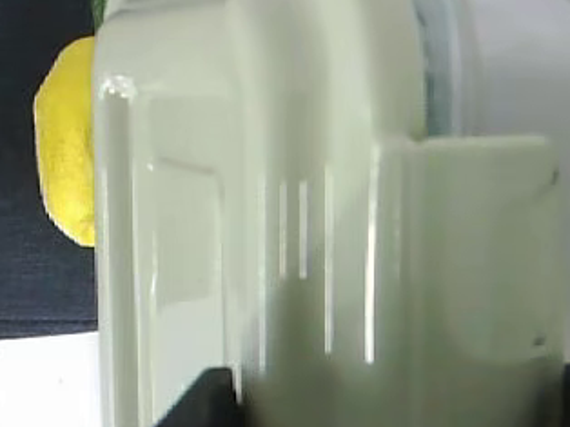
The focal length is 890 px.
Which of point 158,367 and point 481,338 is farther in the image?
point 158,367

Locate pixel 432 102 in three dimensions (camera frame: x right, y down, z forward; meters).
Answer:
(0.015, -0.011, 0.090)

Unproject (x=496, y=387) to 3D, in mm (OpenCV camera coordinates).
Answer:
(22, 18, 91)

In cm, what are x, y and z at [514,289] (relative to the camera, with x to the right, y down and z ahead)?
(2.4, 0.8, 9.0)

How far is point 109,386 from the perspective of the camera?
0.542 ft

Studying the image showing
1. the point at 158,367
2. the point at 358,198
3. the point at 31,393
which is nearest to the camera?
the point at 358,198

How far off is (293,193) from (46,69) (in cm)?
23.8

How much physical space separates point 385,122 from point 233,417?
40 mm

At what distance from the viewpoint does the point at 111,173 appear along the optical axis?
0.151 meters

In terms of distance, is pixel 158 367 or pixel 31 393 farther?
pixel 31 393

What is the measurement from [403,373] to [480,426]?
0.035 ft

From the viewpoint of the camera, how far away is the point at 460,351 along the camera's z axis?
8.8 cm

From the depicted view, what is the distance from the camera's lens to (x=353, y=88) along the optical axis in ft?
0.288

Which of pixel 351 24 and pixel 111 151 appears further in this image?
pixel 111 151

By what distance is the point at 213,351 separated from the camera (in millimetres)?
123

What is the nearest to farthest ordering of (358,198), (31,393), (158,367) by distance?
1. (358,198)
2. (158,367)
3. (31,393)

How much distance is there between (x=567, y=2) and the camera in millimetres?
142

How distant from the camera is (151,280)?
0.143 metres

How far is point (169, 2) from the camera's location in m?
0.125

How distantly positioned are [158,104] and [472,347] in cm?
6.2

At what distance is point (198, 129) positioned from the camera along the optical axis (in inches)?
4.63

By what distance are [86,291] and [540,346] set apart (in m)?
0.260
